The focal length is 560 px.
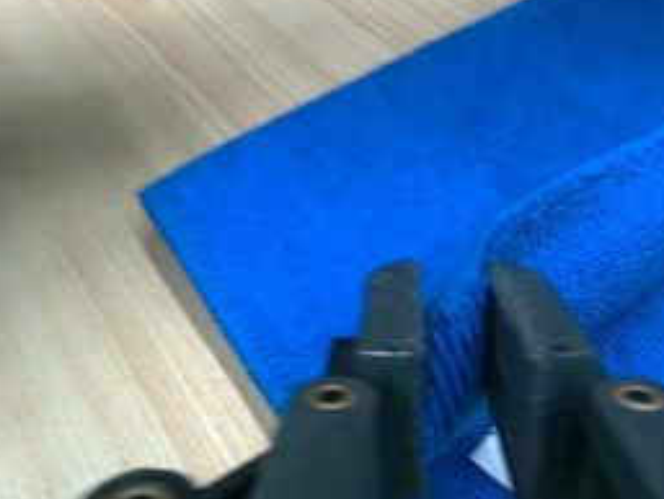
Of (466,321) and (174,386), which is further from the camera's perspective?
(174,386)

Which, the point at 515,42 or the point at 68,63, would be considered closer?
the point at 515,42

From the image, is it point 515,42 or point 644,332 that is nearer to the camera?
point 644,332

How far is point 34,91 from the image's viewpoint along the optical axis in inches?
8.88

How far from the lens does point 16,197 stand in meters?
0.195

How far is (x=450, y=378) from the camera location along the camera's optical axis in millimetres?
85

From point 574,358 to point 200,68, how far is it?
0.630 ft

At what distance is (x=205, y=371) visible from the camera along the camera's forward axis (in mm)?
149

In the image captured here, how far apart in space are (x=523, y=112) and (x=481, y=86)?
1.6 centimetres

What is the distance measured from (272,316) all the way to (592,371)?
0.078 metres

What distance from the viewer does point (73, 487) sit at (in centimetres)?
13.7

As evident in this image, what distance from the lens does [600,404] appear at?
60mm

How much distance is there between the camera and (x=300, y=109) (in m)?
0.171

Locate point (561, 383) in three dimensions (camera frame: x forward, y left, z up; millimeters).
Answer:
(66, -28, -17)

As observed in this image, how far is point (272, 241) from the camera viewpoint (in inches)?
5.58

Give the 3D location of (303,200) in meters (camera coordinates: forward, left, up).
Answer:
(0.150, 0.007, 0.013)

